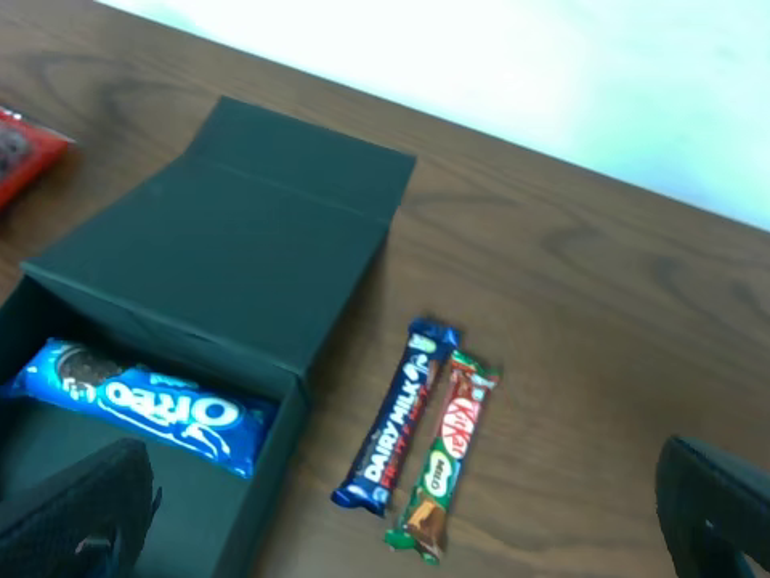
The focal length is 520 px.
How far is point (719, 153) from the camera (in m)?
0.447
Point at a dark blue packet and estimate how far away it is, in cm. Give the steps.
Location: (363, 492)
Endpoints: (357, 506), (436, 323)
Apparent span = √((436 − 357)² + (506 − 323)²) = 199 px
Physical span ≈ 14.1 cm
Depth = focal length × physical span / apparent span = 520 × 14.1 / 199 = 36.8 cm
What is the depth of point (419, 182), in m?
0.479
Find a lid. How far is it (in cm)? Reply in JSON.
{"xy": [228, 251], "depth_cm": 38.3}
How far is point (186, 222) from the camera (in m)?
0.397
